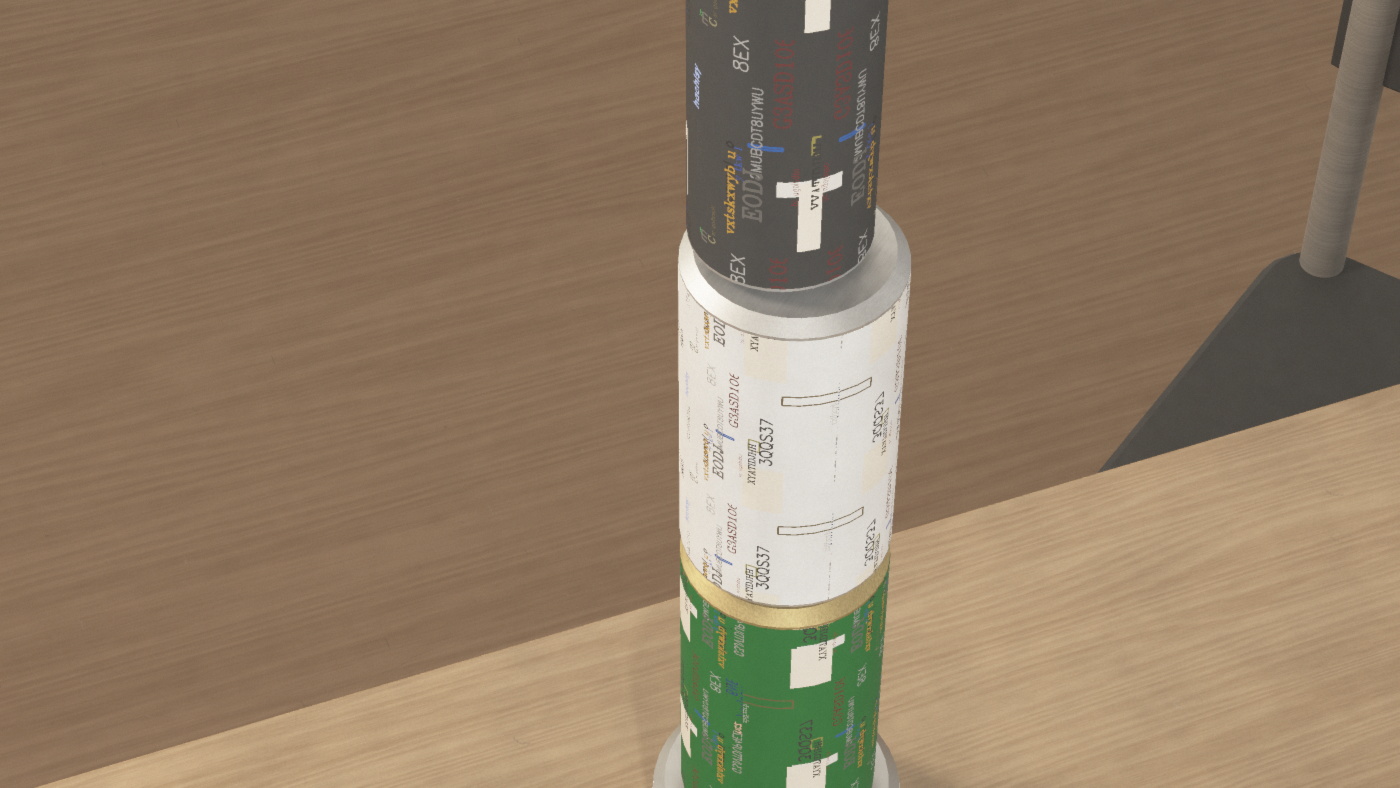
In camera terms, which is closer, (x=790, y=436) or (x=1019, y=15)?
(x=790, y=436)

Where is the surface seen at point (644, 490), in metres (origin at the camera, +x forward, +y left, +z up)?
(2.293, 0.045, -0.078)

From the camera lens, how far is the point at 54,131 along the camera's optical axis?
8.549 ft

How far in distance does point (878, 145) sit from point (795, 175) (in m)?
0.031

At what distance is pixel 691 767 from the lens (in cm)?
94.8

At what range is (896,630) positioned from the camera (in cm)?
106.6

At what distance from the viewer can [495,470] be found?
230.9cm

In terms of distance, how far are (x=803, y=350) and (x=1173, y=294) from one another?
1.714 metres

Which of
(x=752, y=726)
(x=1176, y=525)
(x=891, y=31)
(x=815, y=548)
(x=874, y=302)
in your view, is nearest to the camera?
(x=874, y=302)

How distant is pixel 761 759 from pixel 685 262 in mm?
194

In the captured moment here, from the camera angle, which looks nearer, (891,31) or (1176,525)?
(1176,525)

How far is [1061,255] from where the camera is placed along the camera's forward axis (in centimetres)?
249.0

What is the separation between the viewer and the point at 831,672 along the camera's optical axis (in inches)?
35.00

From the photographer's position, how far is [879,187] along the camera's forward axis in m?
2.553

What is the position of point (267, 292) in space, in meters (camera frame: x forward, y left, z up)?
(2.456, 0.374, 0.088)

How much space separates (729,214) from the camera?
77.0cm

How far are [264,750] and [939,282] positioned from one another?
1502 mm

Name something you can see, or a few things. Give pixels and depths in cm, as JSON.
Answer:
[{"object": "can", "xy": [791, 425], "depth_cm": 80.7}]
